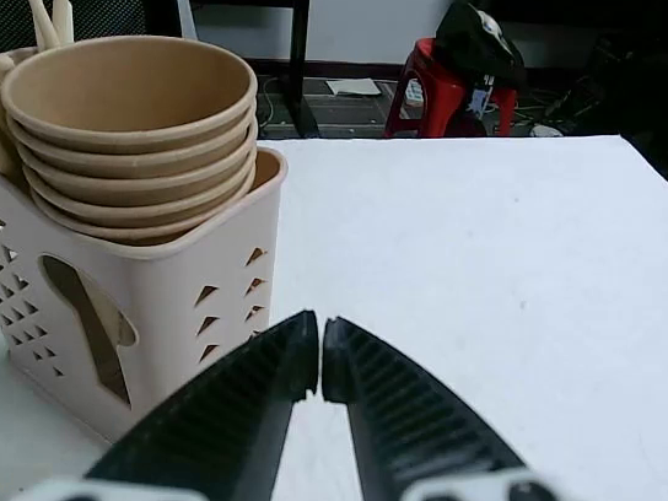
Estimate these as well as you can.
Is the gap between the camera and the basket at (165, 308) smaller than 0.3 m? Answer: yes
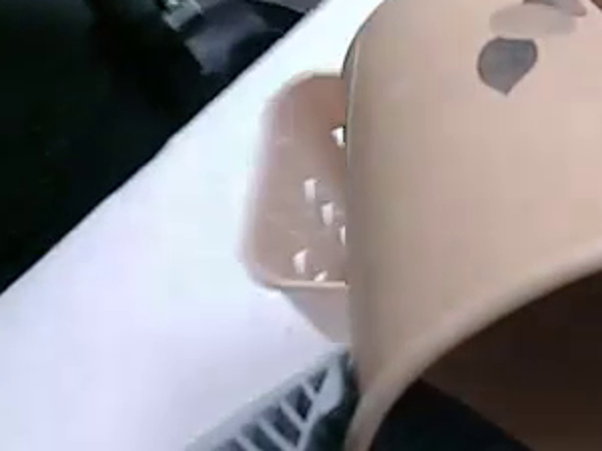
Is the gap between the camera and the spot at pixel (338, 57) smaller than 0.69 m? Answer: yes
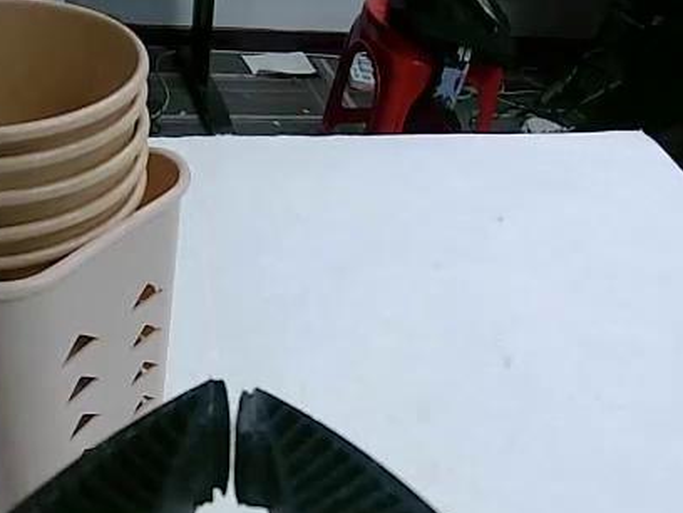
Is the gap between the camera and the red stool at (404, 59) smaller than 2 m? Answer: yes
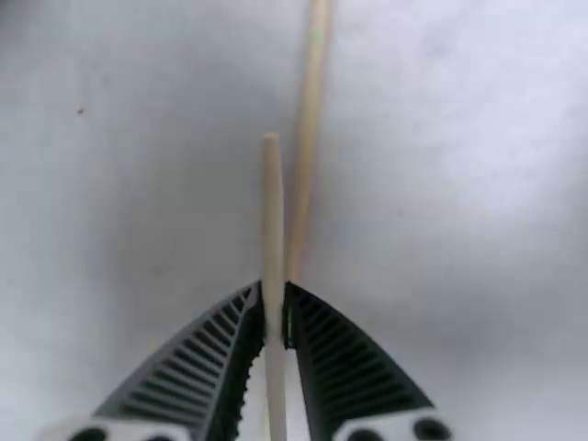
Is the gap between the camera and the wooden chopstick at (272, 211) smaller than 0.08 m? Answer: no
